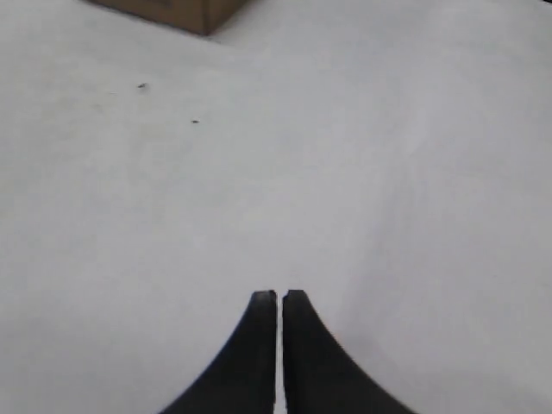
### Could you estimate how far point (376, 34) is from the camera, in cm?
Around 42.7 cm.

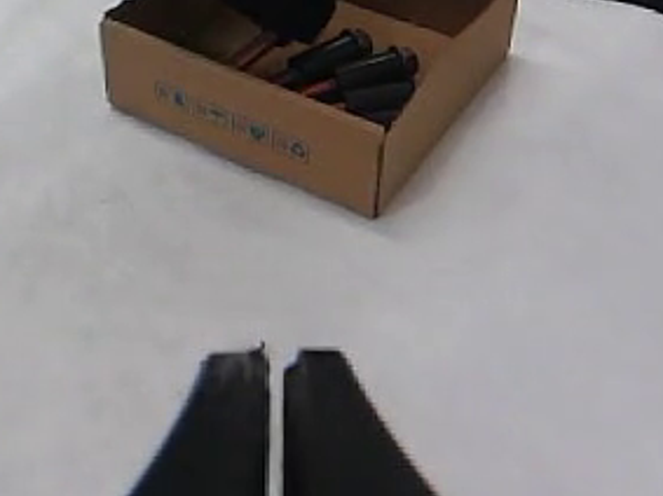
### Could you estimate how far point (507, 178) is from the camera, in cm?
Around 52.8 cm.

